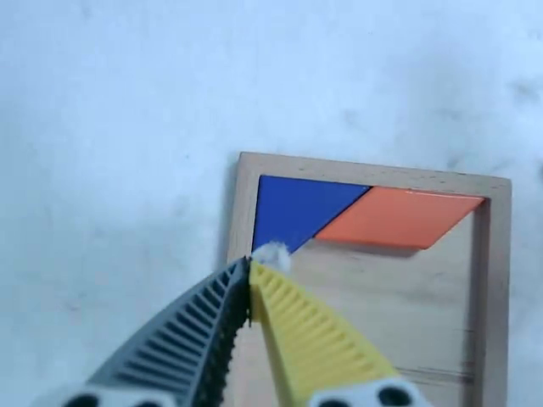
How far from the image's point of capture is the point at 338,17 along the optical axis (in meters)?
0.186

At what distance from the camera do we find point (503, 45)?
186 mm

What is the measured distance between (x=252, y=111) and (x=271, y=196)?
43 millimetres

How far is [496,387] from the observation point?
156mm

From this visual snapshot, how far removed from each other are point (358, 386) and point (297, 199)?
0.095 m

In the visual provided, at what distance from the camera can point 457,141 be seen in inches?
7.04

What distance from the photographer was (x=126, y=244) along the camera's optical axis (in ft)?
0.551

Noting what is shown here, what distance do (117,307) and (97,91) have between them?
9.8 centimetres

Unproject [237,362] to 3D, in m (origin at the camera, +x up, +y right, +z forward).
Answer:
(-0.066, -0.015, 0.162)

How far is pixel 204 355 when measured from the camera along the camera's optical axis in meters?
0.085

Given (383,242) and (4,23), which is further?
(4,23)

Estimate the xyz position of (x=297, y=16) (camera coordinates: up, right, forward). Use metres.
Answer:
(0.091, 0.012, 0.186)

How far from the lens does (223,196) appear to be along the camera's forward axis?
0.172 metres

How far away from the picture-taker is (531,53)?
186 millimetres

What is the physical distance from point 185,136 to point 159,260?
0.188ft

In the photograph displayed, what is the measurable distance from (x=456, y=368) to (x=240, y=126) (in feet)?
0.461

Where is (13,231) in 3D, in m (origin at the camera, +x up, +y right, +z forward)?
(-0.012, -0.113, 0.168)

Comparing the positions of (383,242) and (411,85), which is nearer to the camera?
(383,242)

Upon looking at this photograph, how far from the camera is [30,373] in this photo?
0.523ft

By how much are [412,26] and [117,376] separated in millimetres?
191
